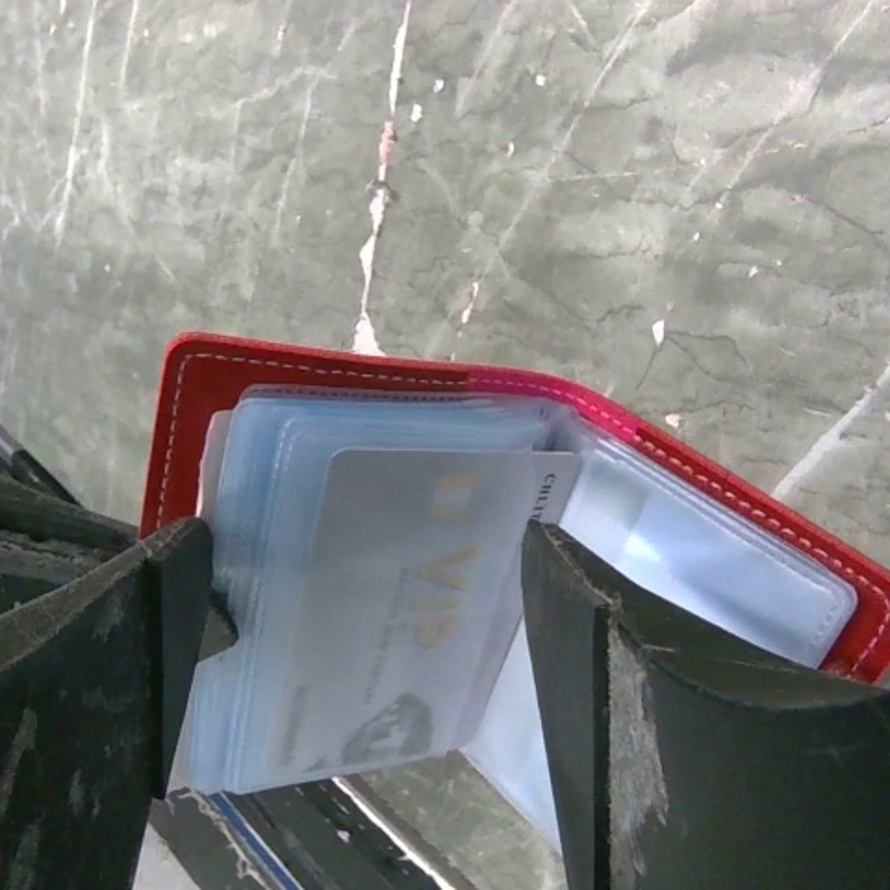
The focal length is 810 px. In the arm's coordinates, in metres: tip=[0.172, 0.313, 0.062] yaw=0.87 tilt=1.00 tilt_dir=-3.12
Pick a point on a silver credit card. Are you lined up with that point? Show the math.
Silver credit card: pixel (412, 594)
Going straight down, the gripper lands at: (380, 537)
Gap right in the picture ≈ -0.003 m
Gap up in the picture ≈ -0.015 m
Picture right, in the arm's axes = (cos(yaw), sin(yaw)) = (cos(0.87), sin(0.87)) = (0.645, 0.764)
Picture up, in the arm's axes = (-sin(yaw), cos(yaw)) = (-0.764, 0.645)
Move = gap right × picture right + gap up × picture up = -0.003 × (0.645, 0.764) + (-0.015) × (-0.764, 0.645) = (0.010, -0.012) m
Goal = tip + move = (0.172, 0.313) + (0.010, -0.012) = (0.182, 0.301) m
Length of the move = √(0.010² + (-0.012)²) = 0.016 m
Lined up (within 0.02 m)? 0.016 < 0.02, so yes
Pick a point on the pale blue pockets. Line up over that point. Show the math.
Pale blue pockets: pixel (690, 557)
Going straight down, the gripper lands at: (380, 537)
Gap right in the picture ≈ 0.039 m
Gap up in the picture ≈ -0.005 m
Picture right, in the arm's axes = (cos(yaw), sin(yaw)) = (cos(0.87), sin(0.87)) = (0.645, 0.764)
Picture up, in the arm's axes = (-sin(yaw), cos(yaw)) = (-0.764, 0.645)
Move = gap right × picture right + gap up × picture up = 0.039 × (0.645, 0.764) + (-0.005) × (-0.764, 0.645) = (0.029, 0.027) m
Goal = tip + move = (0.172, 0.313) + (0.029, 0.027) = (0.201, 0.340) m
Length of the move = √(0.029² + 0.027²) = 0.040 m
Already lined up (within 0.02 m)? 0.040 ≥ 0.02, so no
